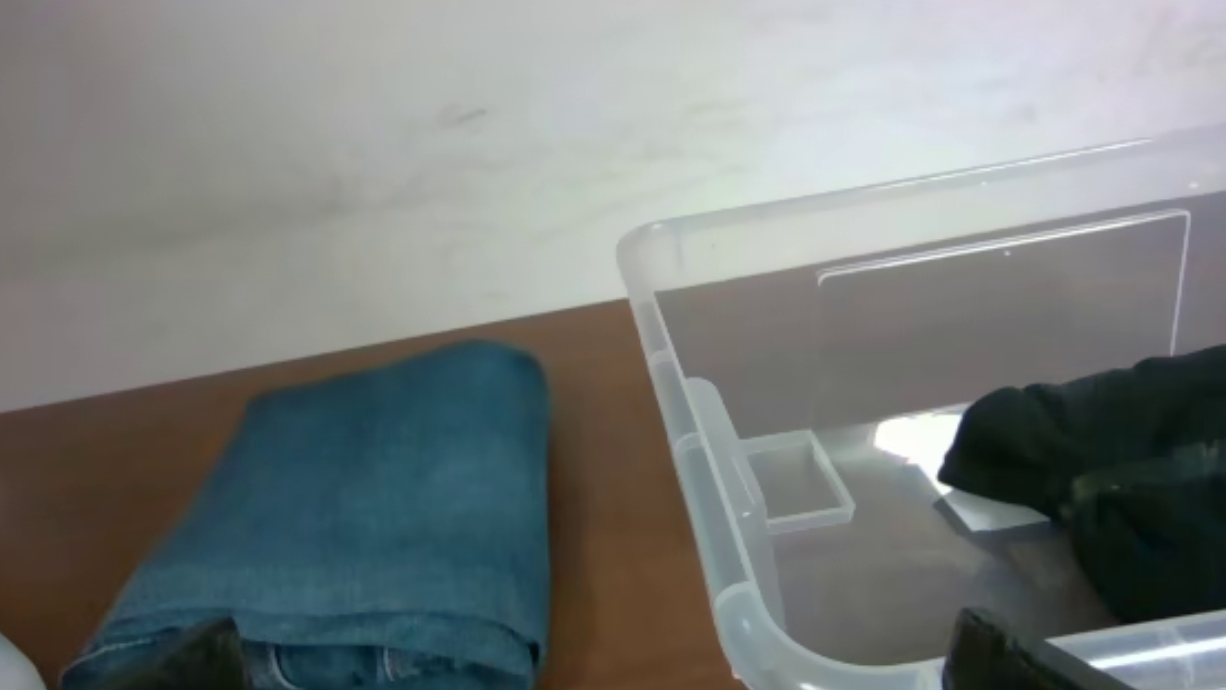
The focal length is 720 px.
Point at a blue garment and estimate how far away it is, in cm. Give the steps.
Pixel: (358, 540)
Opposite edges: (100, 628), (546, 513)
Size in pixels = √((546 - 100)² + (628 - 513)²) = 461 px
Actual size ≈ 19.3 cm
Depth = focal length · actual size / size in pixels = 720 · 19.3 / 461 = 30.1 cm
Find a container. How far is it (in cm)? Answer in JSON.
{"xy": [845, 309], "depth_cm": 37.4}
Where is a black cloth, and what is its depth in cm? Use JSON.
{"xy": [1156, 451], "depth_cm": 29.0}
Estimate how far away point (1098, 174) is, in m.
0.35
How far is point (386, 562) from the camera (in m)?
0.30
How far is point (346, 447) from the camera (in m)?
0.38
